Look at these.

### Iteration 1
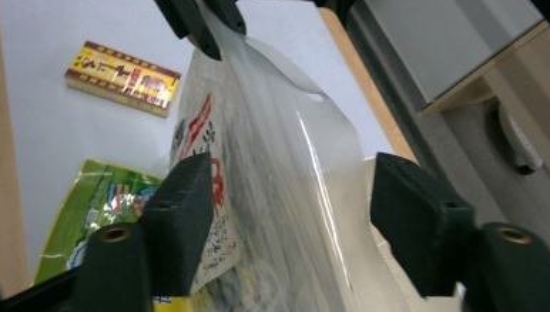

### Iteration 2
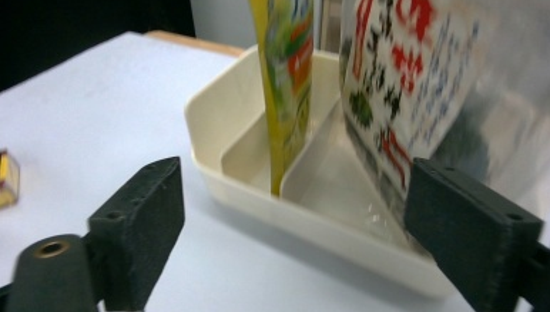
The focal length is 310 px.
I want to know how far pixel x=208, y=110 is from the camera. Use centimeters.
~26.3 centimeters.

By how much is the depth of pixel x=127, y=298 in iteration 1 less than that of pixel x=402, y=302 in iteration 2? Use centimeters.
16.8 centimeters.

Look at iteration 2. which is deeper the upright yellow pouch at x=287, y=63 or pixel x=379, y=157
Pixel x=379, y=157.

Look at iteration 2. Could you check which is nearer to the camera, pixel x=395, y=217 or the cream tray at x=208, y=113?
Pixel x=395, y=217.

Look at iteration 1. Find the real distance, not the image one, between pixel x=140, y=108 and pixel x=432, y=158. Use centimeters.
~138.5 centimeters.

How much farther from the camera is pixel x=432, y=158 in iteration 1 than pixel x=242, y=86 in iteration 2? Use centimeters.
114.2 centimeters.

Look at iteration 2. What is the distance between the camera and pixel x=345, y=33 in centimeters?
~22.3 centimeters.

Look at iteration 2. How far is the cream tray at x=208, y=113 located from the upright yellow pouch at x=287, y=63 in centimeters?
~10.9 centimeters.

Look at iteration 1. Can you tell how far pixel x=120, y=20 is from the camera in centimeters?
~43.1 centimeters.

